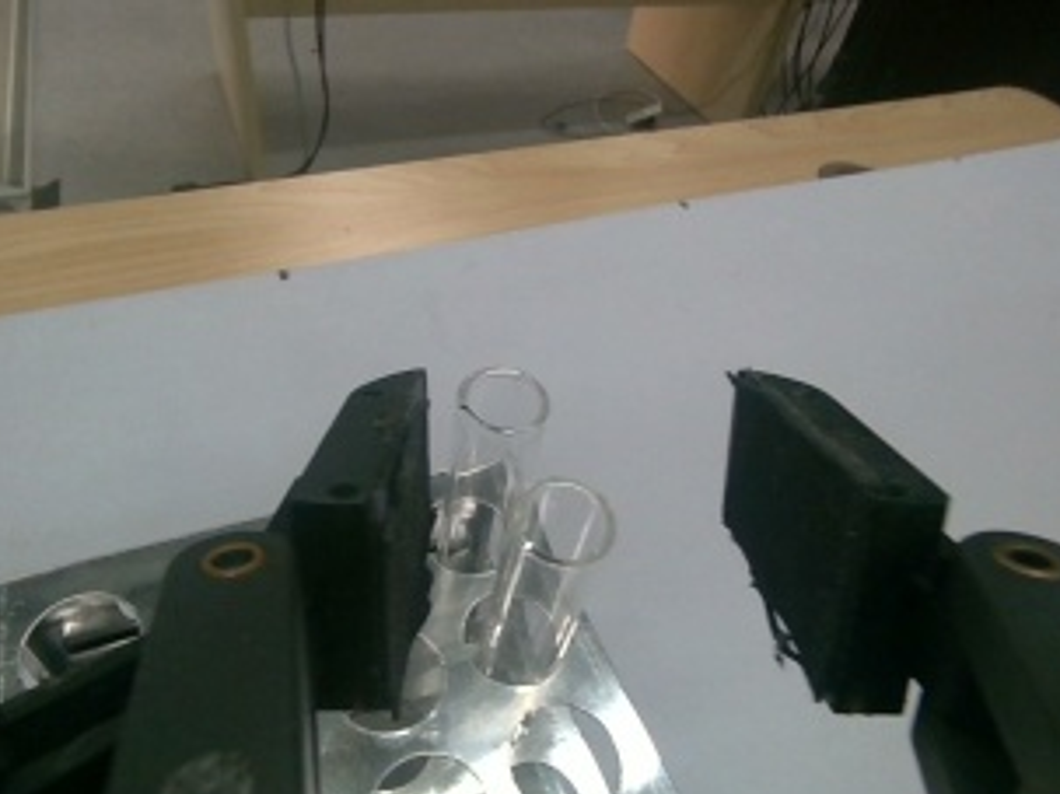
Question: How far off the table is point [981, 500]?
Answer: 0 millimeters

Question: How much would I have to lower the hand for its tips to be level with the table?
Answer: 120 millimeters

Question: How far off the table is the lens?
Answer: 203 millimeters

